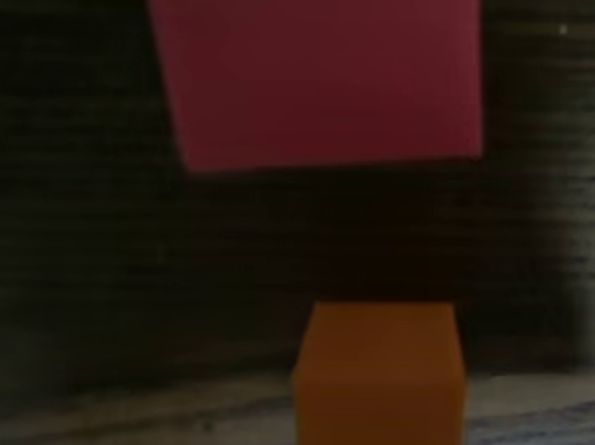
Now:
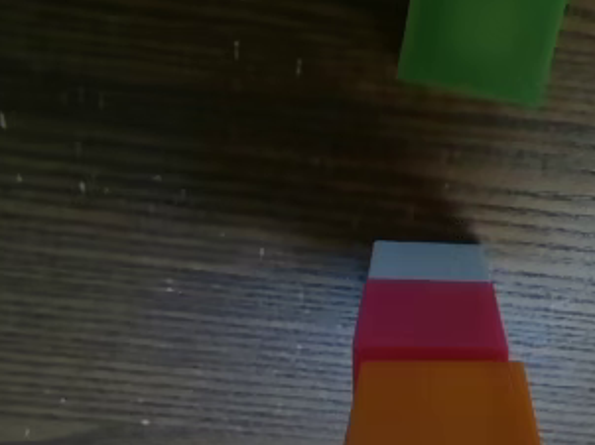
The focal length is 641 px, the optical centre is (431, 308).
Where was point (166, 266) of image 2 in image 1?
out of view
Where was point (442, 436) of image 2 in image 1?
moved
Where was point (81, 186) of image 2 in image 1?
out of view
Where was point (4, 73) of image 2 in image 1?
out of view
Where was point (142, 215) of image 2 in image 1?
out of view
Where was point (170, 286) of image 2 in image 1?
out of view
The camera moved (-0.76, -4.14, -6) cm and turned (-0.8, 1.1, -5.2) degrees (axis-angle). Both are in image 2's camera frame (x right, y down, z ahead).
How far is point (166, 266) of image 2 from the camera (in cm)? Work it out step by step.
In image 1: out of view, so can't triangulate
Depth ≈ 15.1 cm
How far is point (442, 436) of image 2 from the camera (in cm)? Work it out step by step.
In image 1: it moved, so can't triangulate
Depth ≈ 8.4 cm
